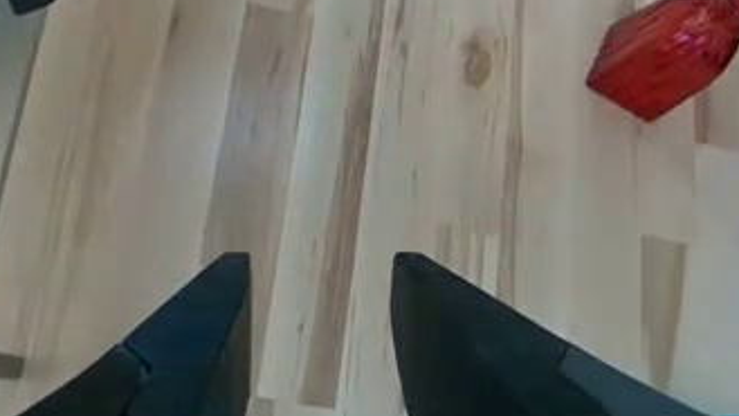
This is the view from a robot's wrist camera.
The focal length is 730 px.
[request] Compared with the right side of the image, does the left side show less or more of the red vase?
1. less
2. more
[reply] 1. less
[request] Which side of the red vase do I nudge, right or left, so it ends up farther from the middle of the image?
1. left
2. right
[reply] 1. left
